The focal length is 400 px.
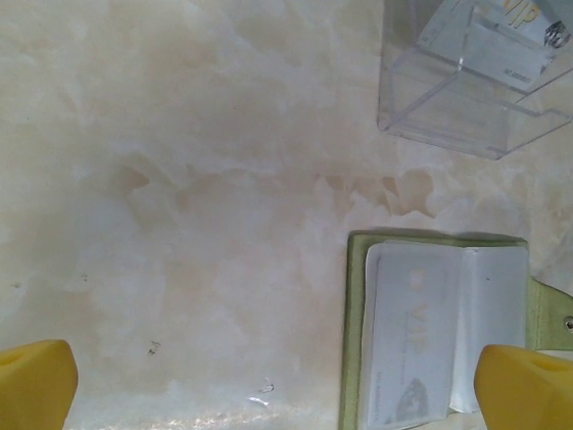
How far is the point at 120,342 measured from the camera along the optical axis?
149 mm

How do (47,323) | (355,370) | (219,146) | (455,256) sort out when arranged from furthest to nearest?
(455,256), (355,370), (219,146), (47,323)

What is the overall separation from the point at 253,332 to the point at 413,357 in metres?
0.095

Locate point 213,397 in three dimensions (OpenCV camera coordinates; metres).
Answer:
(-0.031, 0.077, 0.168)

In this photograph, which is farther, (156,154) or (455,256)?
(455,256)

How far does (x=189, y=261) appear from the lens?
163 mm

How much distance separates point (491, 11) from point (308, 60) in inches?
3.65

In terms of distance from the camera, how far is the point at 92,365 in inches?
5.66

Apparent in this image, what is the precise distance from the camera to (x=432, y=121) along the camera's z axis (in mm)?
235

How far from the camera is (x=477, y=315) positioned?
9.49 inches

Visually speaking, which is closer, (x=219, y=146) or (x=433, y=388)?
(x=219, y=146)

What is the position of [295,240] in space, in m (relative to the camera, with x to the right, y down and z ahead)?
(0.004, 0.012, 0.189)

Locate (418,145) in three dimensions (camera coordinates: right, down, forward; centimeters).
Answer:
(7.4, -3.9, 23.0)

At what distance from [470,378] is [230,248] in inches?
6.61

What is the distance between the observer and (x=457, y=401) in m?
0.234

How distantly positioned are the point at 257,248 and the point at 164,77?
8.1 centimetres

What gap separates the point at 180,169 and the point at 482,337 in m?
0.201

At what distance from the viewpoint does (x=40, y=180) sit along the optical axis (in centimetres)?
13.5

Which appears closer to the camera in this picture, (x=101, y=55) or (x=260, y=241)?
(x=101, y=55)

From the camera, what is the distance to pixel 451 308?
231 mm

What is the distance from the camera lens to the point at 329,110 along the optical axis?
0.651ft

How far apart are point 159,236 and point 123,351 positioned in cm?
4.6

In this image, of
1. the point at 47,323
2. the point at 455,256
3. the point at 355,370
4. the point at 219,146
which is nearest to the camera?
the point at 47,323
